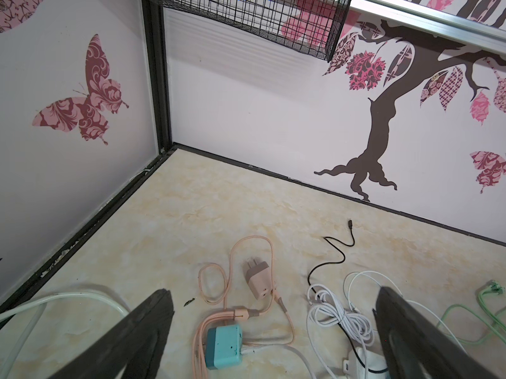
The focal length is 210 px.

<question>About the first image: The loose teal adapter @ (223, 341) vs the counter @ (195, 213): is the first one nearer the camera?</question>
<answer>yep</answer>
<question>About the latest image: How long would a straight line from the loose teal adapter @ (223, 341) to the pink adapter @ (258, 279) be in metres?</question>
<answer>0.099 m</answer>
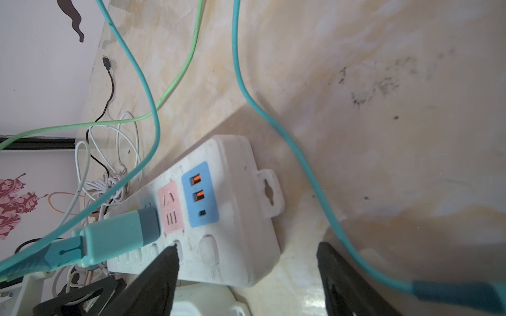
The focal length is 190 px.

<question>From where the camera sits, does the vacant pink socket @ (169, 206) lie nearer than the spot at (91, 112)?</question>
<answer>yep</answer>
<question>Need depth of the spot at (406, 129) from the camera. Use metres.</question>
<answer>0.077 m</answer>
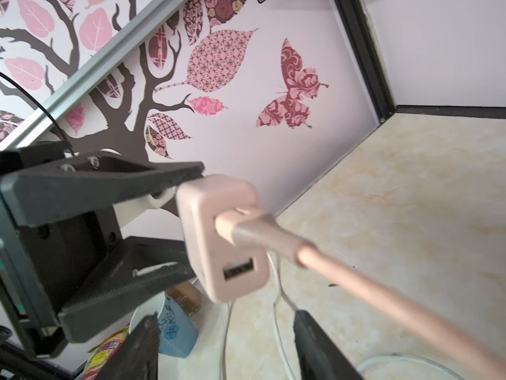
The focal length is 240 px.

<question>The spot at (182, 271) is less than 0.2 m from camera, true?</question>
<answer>yep</answer>
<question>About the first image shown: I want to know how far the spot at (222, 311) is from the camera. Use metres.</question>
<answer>0.355 m</answer>
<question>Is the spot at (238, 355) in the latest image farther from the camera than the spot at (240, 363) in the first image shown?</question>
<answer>yep</answer>
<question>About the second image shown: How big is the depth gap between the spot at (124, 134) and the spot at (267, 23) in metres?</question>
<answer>0.186 m</answer>
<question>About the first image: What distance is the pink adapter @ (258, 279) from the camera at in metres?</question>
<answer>0.372 m</answer>
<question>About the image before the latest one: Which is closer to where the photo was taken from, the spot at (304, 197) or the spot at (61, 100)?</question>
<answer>the spot at (304, 197)</answer>
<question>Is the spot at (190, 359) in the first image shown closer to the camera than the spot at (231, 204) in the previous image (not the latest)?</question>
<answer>nope</answer>
